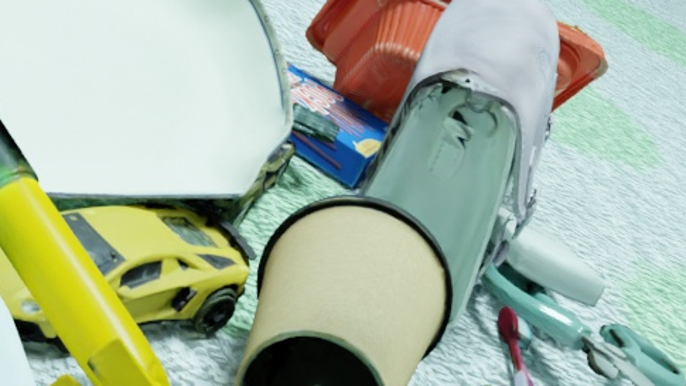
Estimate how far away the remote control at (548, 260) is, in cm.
81.9
